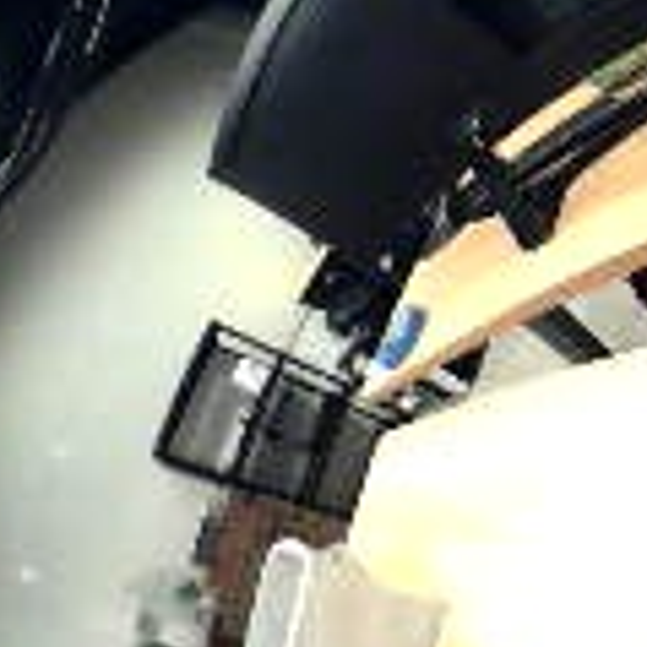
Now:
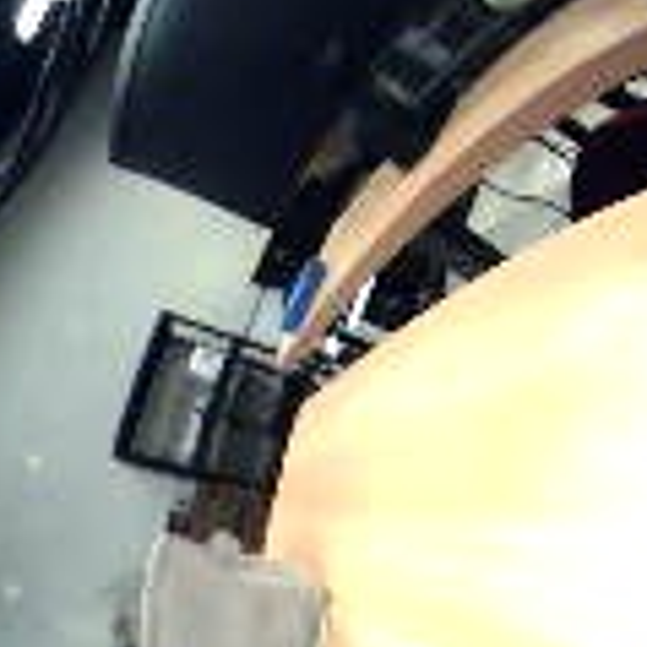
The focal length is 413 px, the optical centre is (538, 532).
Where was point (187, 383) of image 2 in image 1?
[230, 392]
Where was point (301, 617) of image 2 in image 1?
[428, 627]
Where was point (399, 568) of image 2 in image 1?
[536, 588]
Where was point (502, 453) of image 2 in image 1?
[639, 511]
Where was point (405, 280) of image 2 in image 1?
hidden
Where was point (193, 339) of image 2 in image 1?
[238, 350]
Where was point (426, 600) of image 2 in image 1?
[568, 614]
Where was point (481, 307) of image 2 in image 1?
[605, 390]
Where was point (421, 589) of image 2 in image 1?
[562, 606]
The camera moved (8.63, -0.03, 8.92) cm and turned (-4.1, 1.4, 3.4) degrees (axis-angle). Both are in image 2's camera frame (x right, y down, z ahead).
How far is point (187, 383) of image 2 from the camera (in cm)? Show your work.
Same point in image 1: (230, 392)
Lens distortion: too large to triangulate
Depth by eye ≈ 195.1 cm
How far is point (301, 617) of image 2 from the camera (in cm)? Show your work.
Same point in image 1: (428, 627)
Lens distortion: too large to triangulate
Depth by eye ≈ 33.0 cm
